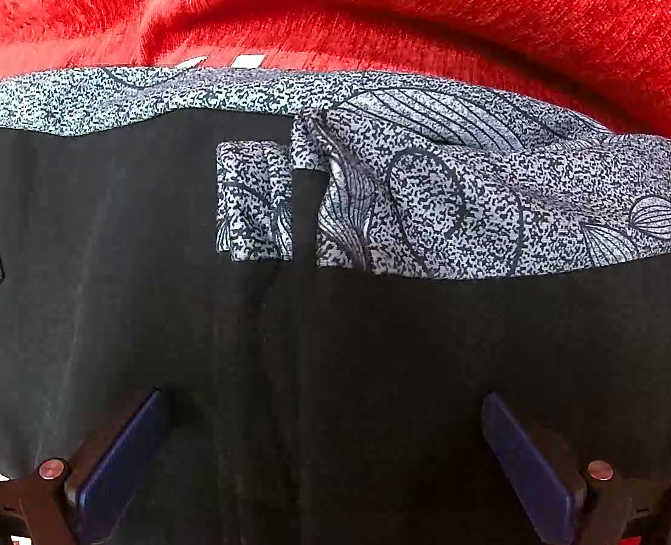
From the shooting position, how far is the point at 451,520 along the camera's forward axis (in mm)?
108

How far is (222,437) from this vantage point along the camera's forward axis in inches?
4.43

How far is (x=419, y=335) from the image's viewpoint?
0.125 metres

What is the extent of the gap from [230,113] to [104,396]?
12.2 cm

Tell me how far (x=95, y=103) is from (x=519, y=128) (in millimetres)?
196

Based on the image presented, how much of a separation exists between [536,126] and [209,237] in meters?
0.146

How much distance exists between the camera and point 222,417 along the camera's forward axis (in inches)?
4.51

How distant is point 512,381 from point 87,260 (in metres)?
0.171

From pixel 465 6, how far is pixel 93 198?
20.4 cm

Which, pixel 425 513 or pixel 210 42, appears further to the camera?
pixel 210 42

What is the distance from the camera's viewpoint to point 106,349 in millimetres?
117

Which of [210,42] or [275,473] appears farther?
[210,42]

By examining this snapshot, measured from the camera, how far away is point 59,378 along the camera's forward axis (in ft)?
0.385

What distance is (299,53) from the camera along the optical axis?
0.176 meters

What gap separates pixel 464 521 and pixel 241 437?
0.087 m

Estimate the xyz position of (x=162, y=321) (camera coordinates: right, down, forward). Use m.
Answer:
(-0.061, 0.017, 0.121)

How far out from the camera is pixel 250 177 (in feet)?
0.425

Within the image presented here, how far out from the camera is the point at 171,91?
0.459 feet

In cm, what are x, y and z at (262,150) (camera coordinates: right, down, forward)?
(-2.7, -4.5, 13.2)

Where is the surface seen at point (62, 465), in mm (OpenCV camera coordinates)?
(-67, 48, 65)
